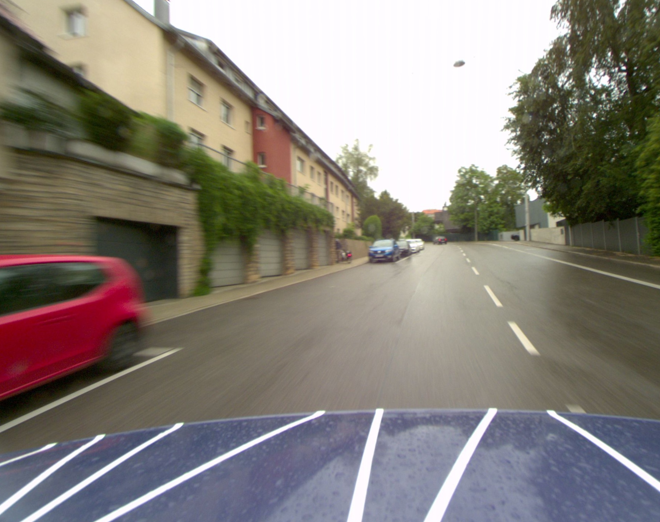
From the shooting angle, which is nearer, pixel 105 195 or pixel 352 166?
pixel 105 195

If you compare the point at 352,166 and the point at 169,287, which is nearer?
the point at 169,287

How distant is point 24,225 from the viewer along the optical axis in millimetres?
7155

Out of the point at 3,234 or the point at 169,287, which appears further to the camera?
the point at 169,287

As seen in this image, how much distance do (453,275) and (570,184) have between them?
9.71 metres

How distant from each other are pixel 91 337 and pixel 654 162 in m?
16.8

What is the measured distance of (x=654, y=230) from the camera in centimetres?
1224

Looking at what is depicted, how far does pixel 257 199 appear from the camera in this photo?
12817 millimetres

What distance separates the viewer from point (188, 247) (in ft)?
33.7

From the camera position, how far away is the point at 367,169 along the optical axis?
59.6 meters

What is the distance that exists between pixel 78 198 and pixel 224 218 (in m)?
4.01

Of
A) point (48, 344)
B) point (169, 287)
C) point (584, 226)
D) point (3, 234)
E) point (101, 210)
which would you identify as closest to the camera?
point (48, 344)

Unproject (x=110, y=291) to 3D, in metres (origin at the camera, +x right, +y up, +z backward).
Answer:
(-2.64, -0.35, -4.64)

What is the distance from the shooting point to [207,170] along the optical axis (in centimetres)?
1069

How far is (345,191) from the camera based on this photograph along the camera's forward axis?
46.4 m

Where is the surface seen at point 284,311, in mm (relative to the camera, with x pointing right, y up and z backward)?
(-986, -1195, -8322)

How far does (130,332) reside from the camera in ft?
15.7

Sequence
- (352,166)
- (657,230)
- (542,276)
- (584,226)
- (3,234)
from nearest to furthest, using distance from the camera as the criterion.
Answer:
(3,234) < (542,276) < (657,230) < (584,226) < (352,166)

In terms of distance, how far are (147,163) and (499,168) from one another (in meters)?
62.8

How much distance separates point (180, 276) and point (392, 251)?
1427cm

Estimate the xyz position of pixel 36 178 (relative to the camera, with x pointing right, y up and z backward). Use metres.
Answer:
(-5.47, 1.59, -7.23)

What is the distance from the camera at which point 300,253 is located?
17.6m

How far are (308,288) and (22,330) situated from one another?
28.2ft
